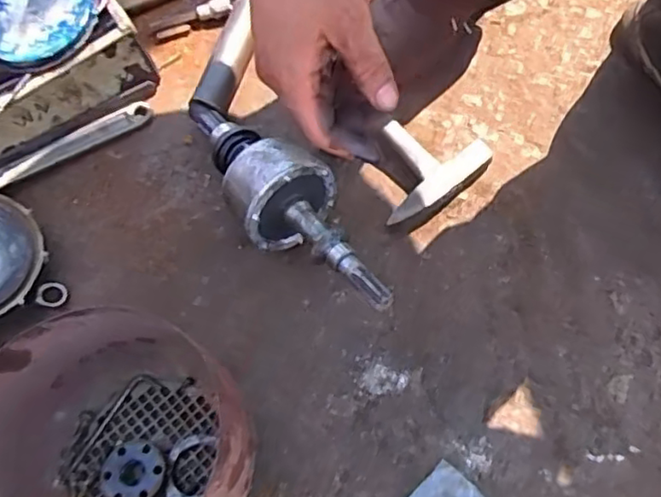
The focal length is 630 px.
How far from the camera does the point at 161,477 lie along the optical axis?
1.841 ft

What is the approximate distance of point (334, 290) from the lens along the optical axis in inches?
24.39

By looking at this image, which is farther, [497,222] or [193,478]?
[497,222]

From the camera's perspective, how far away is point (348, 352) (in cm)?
59.6

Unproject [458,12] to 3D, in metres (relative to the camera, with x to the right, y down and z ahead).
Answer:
(0.143, -0.260, 0.695)

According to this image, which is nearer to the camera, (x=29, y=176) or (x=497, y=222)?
(x=497, y=222)

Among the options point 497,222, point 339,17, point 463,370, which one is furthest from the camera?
point 497,222

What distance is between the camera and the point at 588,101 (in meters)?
0.674

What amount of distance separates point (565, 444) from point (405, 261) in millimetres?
229

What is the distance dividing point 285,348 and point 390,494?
164 mm

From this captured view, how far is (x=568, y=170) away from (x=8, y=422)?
0.570 meters

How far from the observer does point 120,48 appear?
0.697 m

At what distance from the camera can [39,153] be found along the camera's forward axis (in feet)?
2.391

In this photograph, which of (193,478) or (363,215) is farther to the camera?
(363,215)

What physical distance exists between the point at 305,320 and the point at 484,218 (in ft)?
0.689

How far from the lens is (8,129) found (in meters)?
0.691

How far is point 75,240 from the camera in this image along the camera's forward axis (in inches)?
27.09

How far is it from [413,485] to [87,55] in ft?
1.754

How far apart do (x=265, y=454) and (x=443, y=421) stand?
0.530ft

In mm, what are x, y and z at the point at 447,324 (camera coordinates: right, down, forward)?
(112, 73, 590)

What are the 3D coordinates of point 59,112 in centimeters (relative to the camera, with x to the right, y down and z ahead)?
(-28.5, -14.3, 70.8)

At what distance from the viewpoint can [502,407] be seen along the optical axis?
1.811ft

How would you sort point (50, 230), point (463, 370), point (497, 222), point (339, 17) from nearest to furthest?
point (339, 17)
point (463, 370)
point (497, 222)
point (50, 230)
